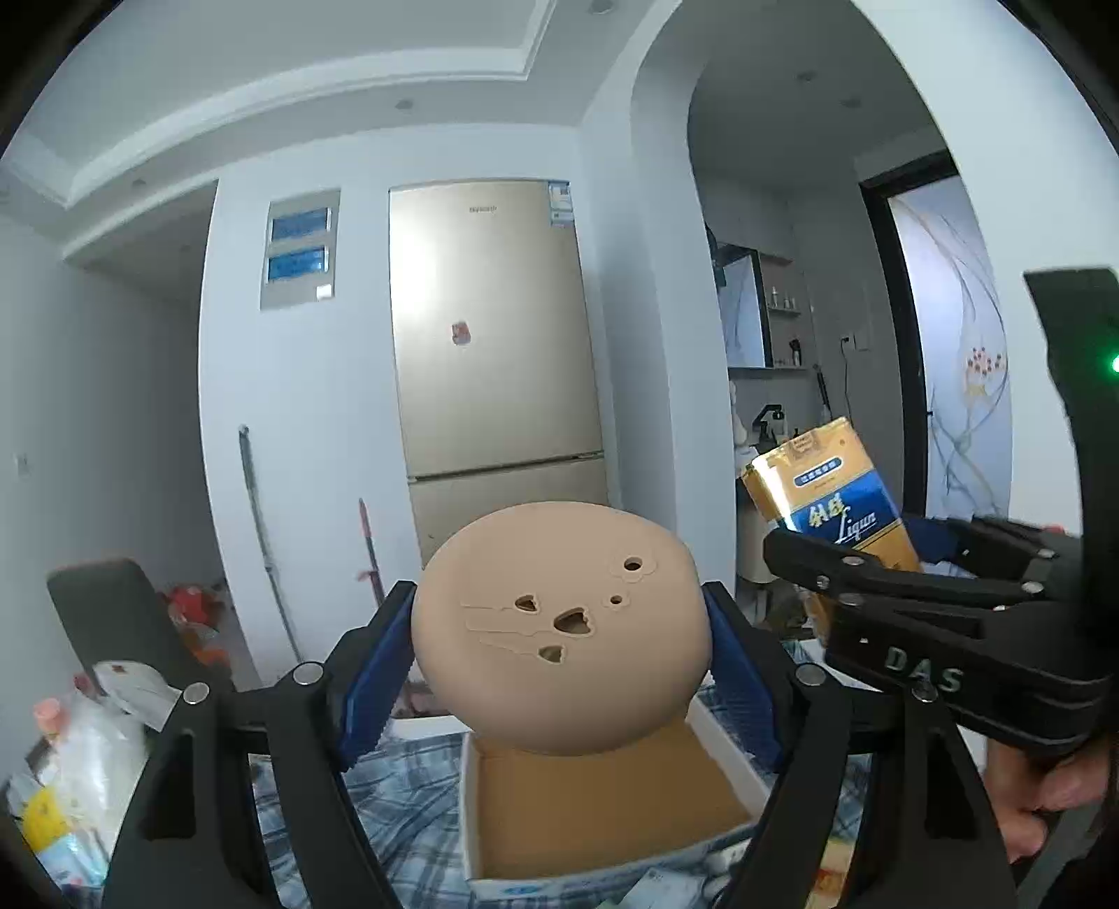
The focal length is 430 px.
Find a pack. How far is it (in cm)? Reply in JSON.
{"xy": [831, 496], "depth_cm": 15.0}
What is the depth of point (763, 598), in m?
1.914
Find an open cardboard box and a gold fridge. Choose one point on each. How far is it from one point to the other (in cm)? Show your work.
Open cardboard box: at (602, 805), depth ~ 30.1 cm
Gold fridge: at (490, 336), depth ~ 106.4 cm
Offset across the image ~ 68.6 cm
Depth offset = 106.4 - 30.1 = 76.3 cm
Total distance = sqrt(offset across the image**2 + depth offset**2) = sqrt(68.6**2 + 76.3**2) = 102.6 cm
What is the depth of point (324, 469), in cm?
145.2
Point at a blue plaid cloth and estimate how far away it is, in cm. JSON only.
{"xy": [391, 805], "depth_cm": 29.3}
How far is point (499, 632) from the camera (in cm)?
9.1
